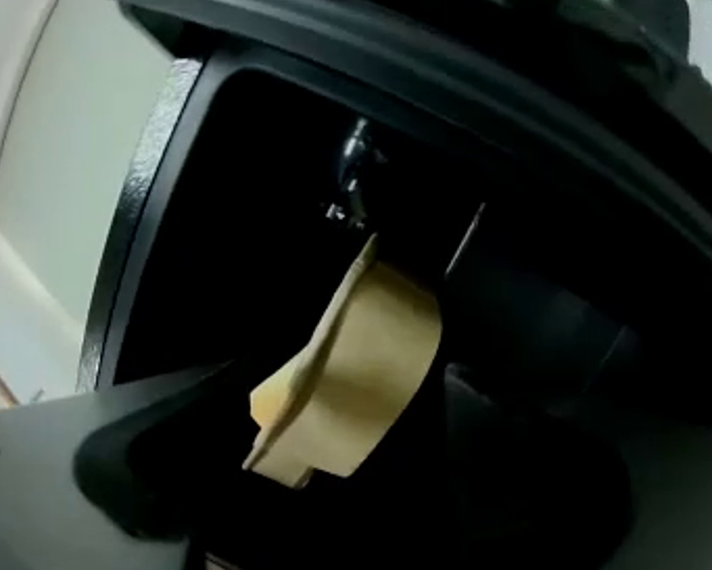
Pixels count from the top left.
closer one? pixel (510, 120) / pixel (136, 113) -> Pixel (510, 120)
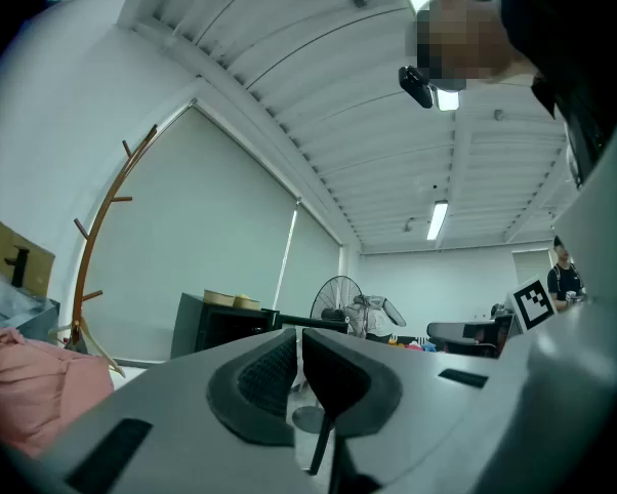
closer one? pixel (192, 275) / pixel (333, 235) -> Pixel (192, 275)
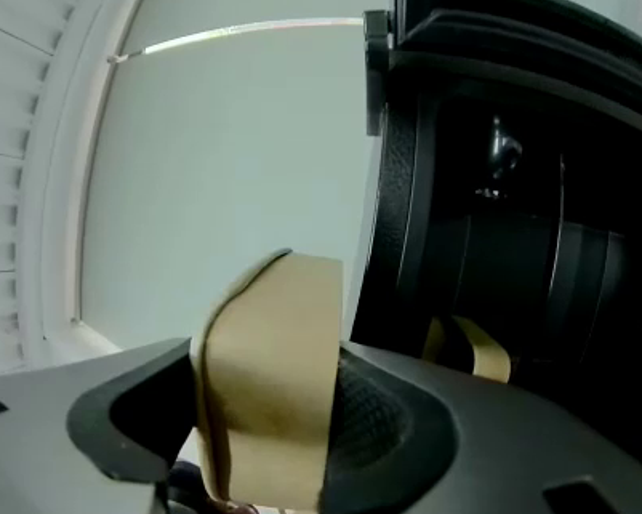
closer one? pixel (202, 45) / pixel (404, 124) -> Pixel (404, 124)
